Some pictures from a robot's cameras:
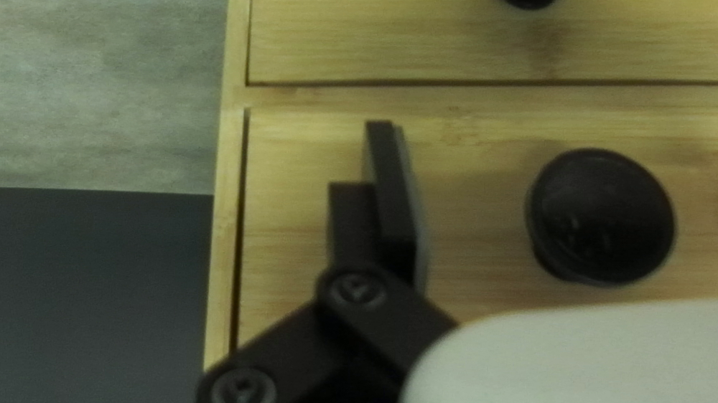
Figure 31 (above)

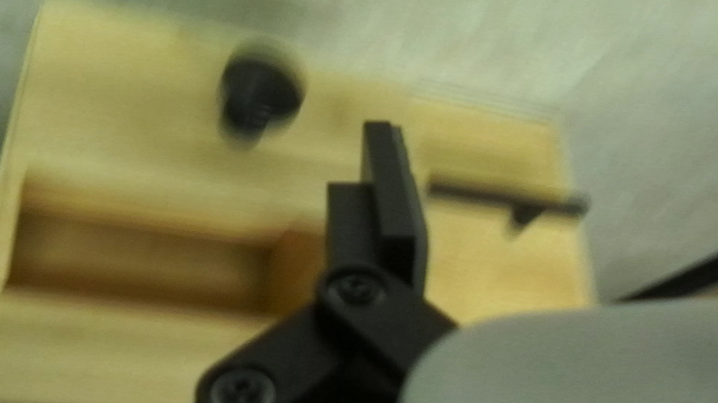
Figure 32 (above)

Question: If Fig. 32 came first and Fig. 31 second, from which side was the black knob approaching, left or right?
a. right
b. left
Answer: b. left

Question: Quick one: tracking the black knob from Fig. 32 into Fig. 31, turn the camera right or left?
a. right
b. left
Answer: a. right

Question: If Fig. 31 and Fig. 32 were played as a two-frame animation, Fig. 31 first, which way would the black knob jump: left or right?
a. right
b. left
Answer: b. left

